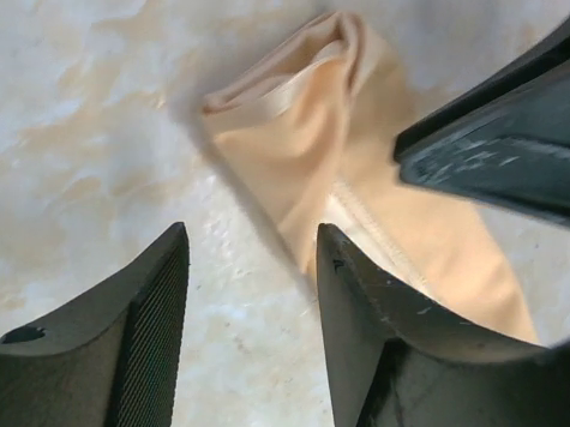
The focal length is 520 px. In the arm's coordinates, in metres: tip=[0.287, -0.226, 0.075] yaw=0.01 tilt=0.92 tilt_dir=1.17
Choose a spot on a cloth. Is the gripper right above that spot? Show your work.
Cloth: pixel (303, 122)
Spot straight below the gripper: (182, 212)
Gap right in the picture ≈ 0.032 m
Gap up in the picture ≈ 0.035 m
Picture right, in the arm's axes = (cos(yaw), sin(yaw)) = (cos(0.01), sin(0.01)) = (1.000, 0.010)
Picture up, in the arm's axes = (-sin(yaw), cos(yaw)) = (-0.010, 1.000)
Move = gap right × picture right + gap up × picture up = 0.032 × (1.000, 0.010) + 0.035 × (-0.010, 1.000) = (0.032, 0.035) m
New position = tip + move = (0.287, -0.226) + (0.032, 0.035) = (0.319, -0.191) m
Length of the move = √(0.032² + 0.035²) = 0.047 m
Lined up (within 0.02 m)? 0.047 ≥ 0.02, so no
